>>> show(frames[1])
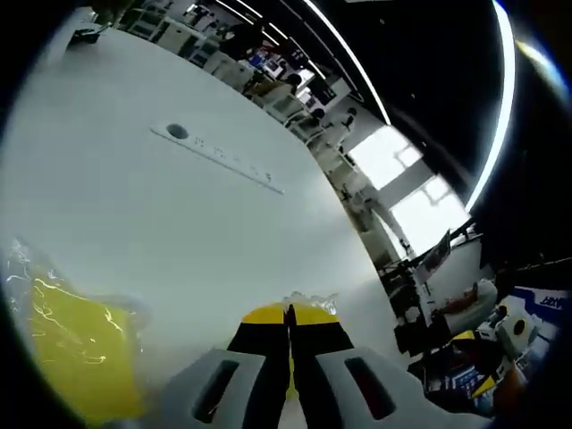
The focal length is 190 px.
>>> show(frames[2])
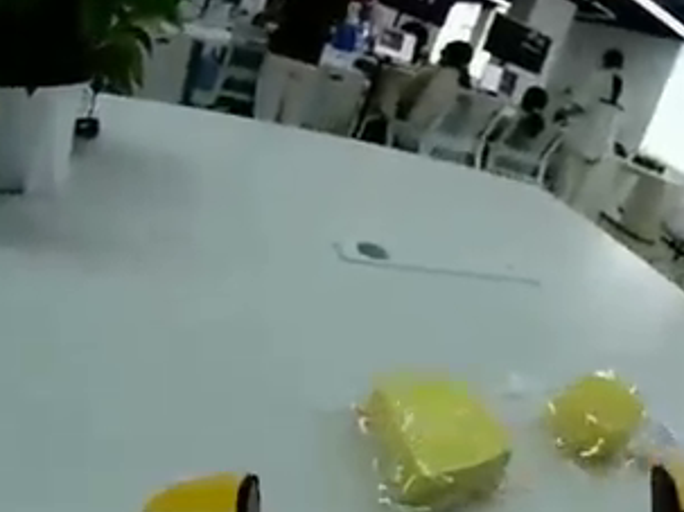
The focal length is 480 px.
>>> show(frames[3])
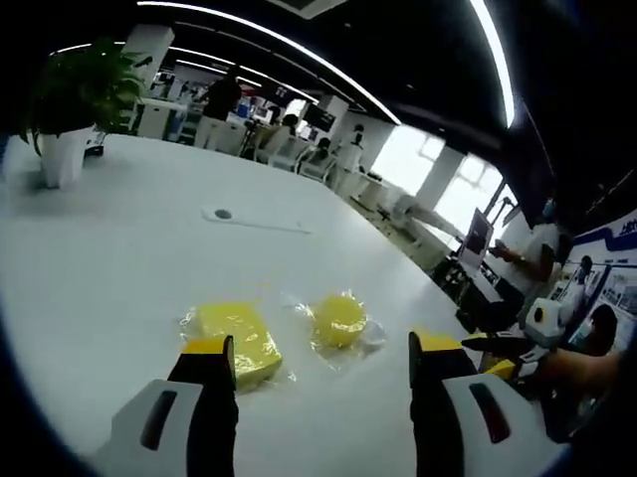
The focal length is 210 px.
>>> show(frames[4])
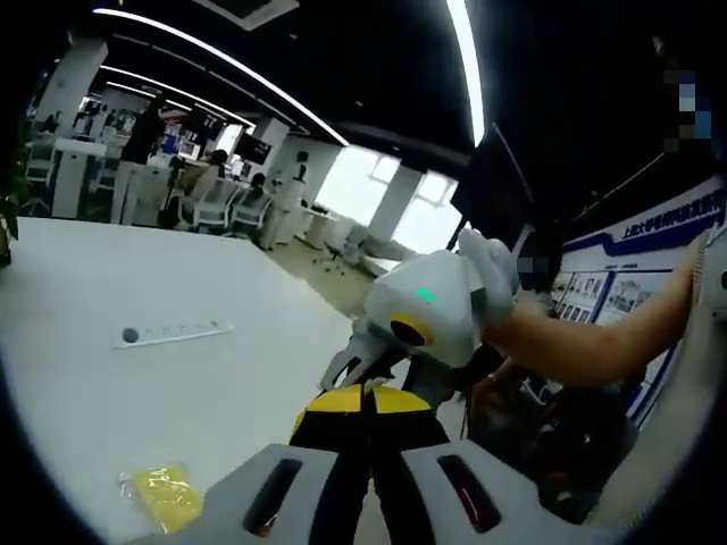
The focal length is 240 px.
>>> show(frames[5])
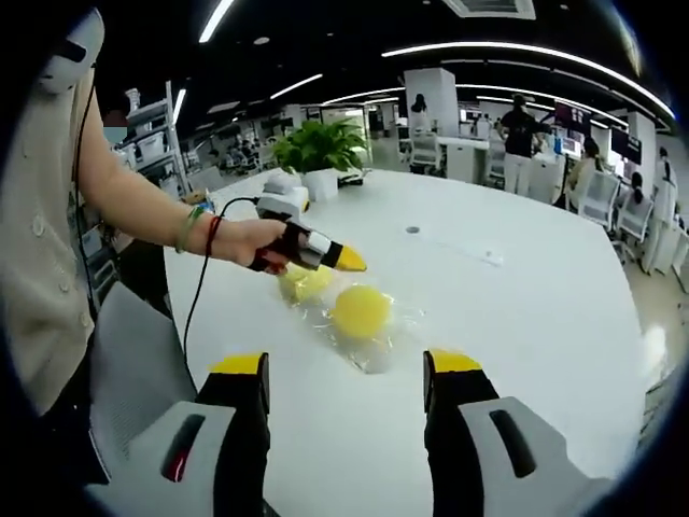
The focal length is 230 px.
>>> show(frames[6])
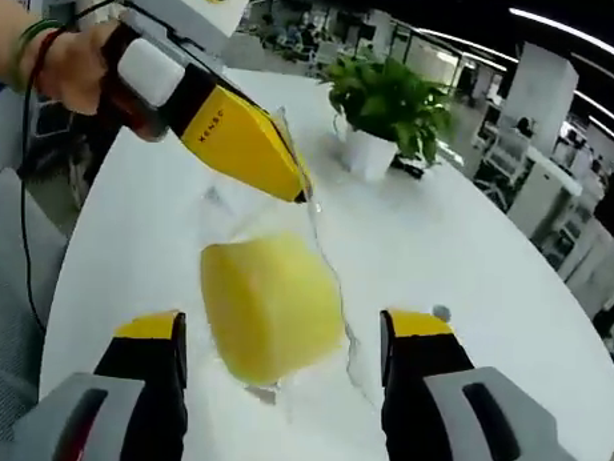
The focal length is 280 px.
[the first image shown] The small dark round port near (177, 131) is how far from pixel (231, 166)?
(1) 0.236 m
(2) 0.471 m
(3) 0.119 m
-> (3) 0.119 m
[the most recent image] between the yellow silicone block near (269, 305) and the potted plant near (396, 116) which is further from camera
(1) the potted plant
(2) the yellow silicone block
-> (1) the potted plant
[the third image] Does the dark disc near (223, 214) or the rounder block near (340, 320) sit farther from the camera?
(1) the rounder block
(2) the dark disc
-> (2) the dark disc
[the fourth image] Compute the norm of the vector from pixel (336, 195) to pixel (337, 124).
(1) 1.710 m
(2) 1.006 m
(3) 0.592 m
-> (1) 1.710 m
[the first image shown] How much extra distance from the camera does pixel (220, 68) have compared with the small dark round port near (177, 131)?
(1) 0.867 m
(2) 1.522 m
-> (2) 1.522 m
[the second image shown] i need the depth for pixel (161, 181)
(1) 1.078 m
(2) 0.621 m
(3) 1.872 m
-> (2) 0.621 m
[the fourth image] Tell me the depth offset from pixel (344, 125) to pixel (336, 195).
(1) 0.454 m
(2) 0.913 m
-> (2) 0.913 m
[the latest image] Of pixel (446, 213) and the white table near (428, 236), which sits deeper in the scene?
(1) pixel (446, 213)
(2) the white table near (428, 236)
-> (1) pixel (446, 213)
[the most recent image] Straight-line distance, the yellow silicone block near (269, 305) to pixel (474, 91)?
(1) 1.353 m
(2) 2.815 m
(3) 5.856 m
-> (3) 5.856 m
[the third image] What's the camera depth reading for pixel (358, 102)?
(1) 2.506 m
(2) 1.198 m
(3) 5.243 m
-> (3) 5.243 m
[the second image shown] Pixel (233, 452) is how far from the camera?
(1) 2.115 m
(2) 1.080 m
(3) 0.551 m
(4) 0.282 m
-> (4) 0.282 m
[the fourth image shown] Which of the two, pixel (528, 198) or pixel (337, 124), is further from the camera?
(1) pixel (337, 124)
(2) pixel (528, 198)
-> (1) pixel (337, 124)
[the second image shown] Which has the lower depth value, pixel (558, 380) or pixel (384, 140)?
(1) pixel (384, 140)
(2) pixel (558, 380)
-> (2) pixel (558, 380)
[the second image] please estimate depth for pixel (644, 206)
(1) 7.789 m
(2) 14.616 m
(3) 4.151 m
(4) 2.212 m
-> (3) 4.151 m
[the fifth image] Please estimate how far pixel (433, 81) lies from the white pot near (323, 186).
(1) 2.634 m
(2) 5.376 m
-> (2) 5.376 m
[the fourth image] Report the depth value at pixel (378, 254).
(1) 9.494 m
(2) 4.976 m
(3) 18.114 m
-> (2) 4.976 m
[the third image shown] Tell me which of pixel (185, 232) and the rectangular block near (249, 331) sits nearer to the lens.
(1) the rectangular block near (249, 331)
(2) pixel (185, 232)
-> (1) the rectangular block near (249, 331)
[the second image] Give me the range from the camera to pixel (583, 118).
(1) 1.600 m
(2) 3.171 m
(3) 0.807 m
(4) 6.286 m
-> (2) 3.171 m
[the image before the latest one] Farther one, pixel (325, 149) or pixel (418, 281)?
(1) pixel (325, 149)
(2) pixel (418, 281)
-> (1) pixel (325, 149)
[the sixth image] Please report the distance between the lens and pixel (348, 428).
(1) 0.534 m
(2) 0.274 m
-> (2) 0.274 m
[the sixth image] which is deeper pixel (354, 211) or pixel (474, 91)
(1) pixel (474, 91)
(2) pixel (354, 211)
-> (1) pixel (474, 91)
